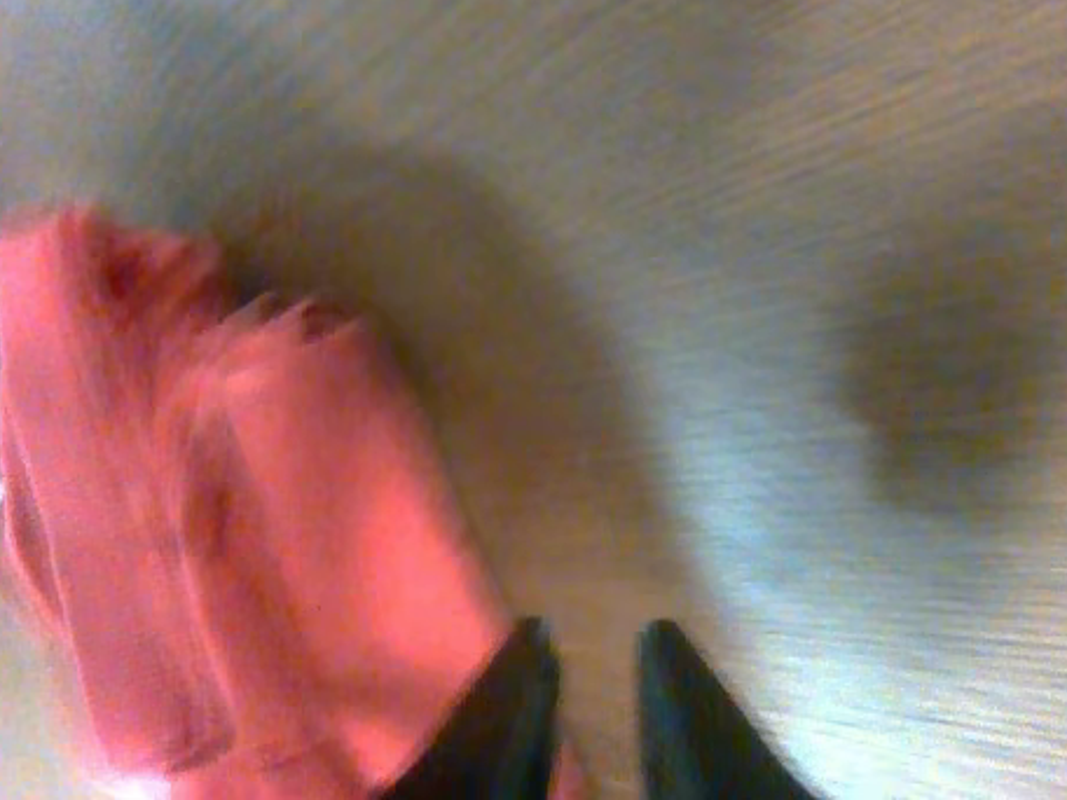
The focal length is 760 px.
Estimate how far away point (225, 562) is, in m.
0.135
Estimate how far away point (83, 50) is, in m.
0.174
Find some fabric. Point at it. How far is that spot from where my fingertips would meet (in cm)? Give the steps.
Where the fingertips would meet: at (592, 655), depth ≈ 9.5 cm
Fabric: at (235, 557), depth ≈ 13.6 cm
Forward = object depth - fingertip depth = 13.6 - 9.5 = 4.1 cm
Right of the fingertips ≈ -6.4 cm
Down from the fingertips ≈ -0.2 cm
Straight-line distance = √(forward² + right² + down²) = √(4.1² + (-6.4)² + (-0.2)²) = 7.6 cm
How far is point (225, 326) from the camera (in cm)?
15.4
